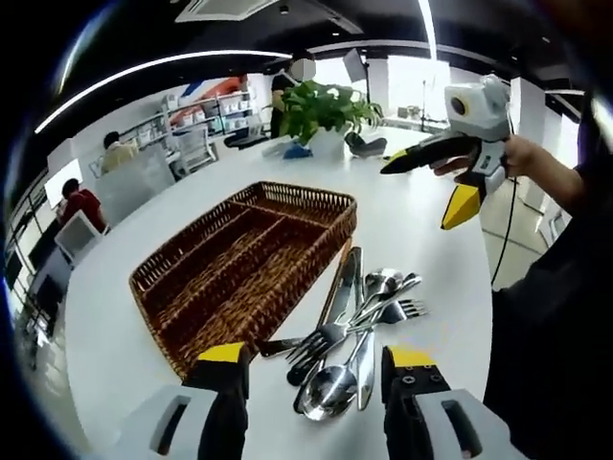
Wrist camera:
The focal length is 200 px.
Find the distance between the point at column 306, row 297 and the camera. 9.9 in
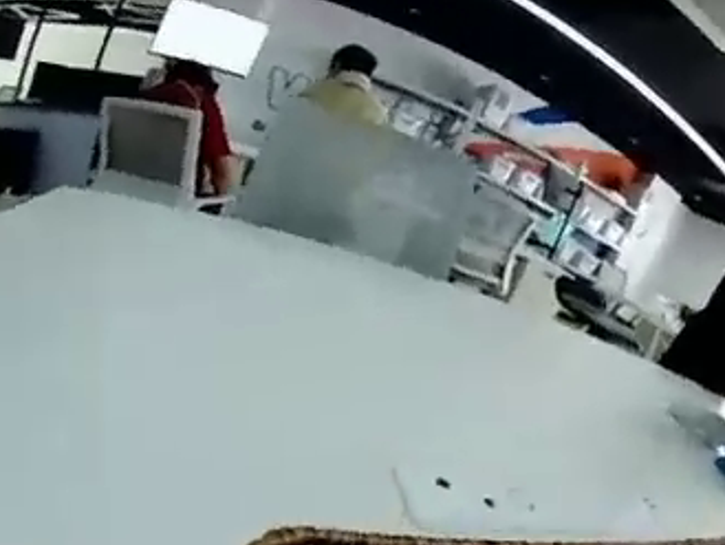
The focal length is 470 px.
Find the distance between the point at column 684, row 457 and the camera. 18.7 in
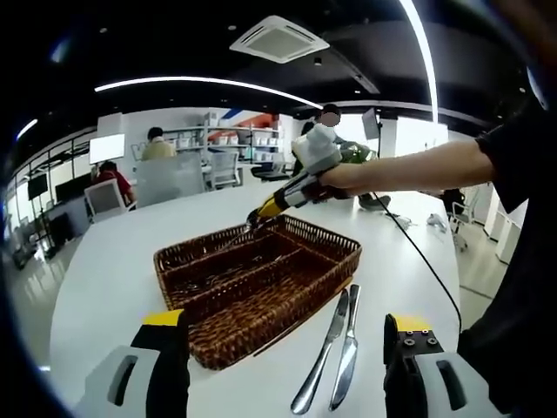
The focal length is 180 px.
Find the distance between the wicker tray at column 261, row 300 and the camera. 10.5 in
